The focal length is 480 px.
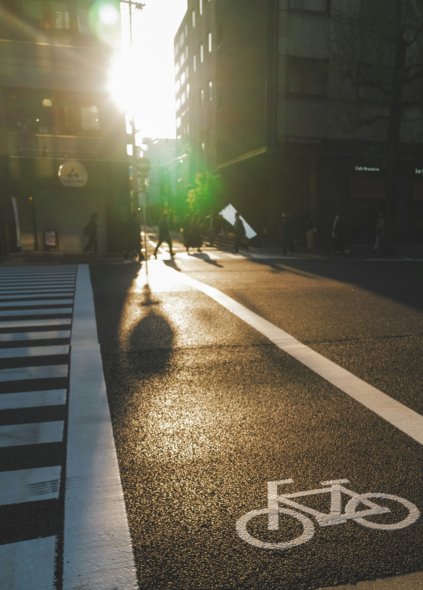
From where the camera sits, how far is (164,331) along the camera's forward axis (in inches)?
307

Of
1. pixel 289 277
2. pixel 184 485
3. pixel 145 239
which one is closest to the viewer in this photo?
pixel 184 485

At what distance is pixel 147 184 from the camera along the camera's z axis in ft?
205

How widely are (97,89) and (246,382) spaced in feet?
75.7

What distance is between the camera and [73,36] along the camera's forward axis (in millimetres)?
23797

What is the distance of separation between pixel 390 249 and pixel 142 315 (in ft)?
54.6

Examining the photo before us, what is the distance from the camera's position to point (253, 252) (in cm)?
2486

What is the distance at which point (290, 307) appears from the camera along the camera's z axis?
31.9 ft

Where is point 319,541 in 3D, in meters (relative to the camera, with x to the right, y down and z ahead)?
(0.61, 1.37, 2.69)

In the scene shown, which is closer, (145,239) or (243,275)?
(243,275)

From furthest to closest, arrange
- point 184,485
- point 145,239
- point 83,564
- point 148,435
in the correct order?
point 145,239 > point 148,435 > point 184,485 > point 83,564

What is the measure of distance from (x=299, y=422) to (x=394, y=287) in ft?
30.6

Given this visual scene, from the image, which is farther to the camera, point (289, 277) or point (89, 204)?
point (89, 204)

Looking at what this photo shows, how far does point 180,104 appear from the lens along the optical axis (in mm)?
60938

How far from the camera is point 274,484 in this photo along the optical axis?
10.7ft

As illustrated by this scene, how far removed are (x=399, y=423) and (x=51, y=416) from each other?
3151 millimetres

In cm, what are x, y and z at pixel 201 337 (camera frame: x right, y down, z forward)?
(-16, 65, 732)

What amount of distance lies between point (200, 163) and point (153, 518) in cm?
4833

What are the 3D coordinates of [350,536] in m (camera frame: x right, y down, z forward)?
(0.79, 1.37, 2.73)

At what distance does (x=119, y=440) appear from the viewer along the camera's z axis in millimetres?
3988

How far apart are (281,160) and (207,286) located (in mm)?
18509

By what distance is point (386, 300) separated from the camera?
420 inches

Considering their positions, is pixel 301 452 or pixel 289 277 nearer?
pixel 301 452
